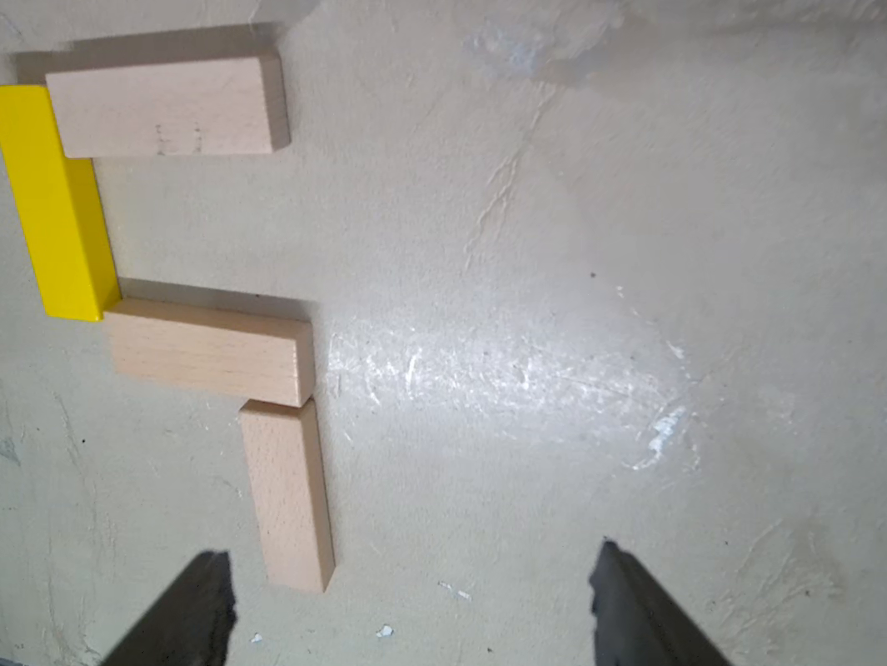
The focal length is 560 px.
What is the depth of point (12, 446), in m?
0.312
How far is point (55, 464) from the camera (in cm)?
30.6
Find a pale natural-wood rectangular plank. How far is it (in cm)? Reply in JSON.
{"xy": [185, 107], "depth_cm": 19.5}
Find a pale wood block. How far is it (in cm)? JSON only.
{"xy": [280, 431], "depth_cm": 23.4}
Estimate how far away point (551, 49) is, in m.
0.170
